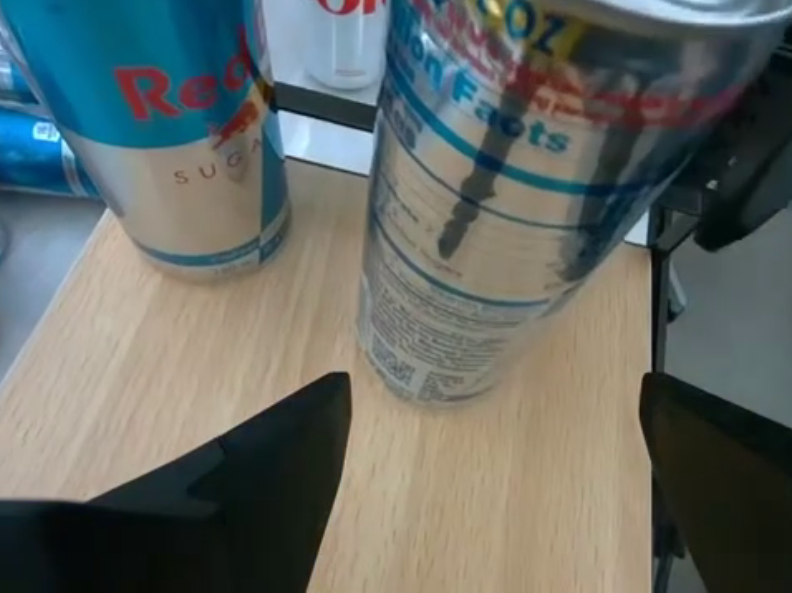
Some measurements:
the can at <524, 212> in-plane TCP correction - 0.2 cm to the right, 4.0 cm up
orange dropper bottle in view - no
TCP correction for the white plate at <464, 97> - not visible
